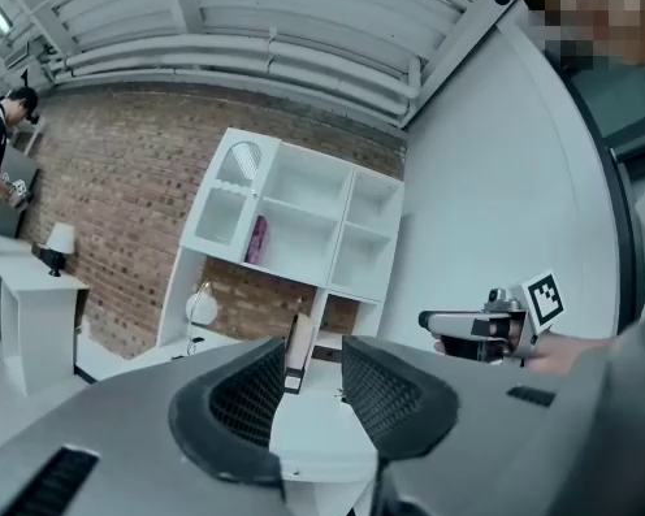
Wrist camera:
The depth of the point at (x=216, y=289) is 108 centimetres.
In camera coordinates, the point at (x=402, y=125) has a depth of 126 centimetres.
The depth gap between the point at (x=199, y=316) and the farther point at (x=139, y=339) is 26 centimetres.
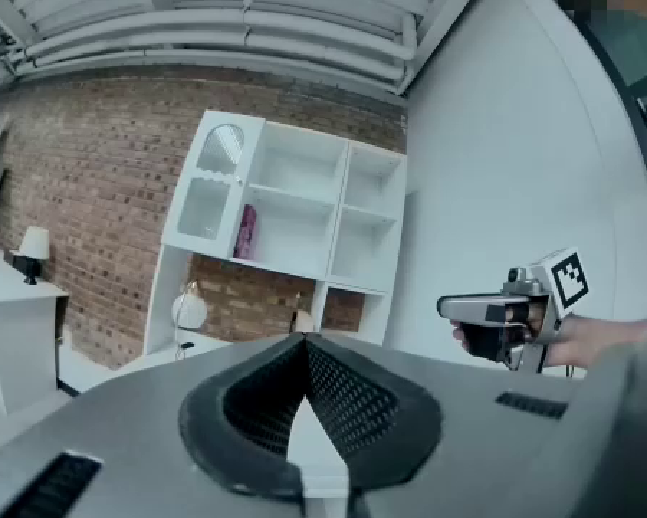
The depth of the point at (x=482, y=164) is 72 centimetres.
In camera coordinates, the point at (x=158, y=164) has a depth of 103 centimetres.
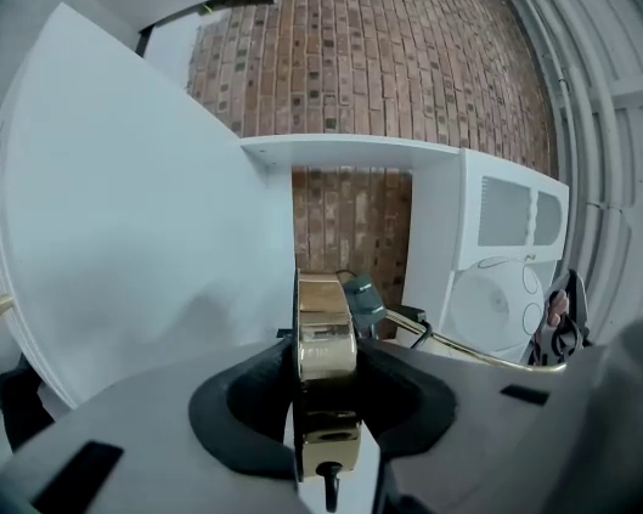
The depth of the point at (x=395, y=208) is 67 centimetres.
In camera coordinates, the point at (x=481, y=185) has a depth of 35 centimetres.
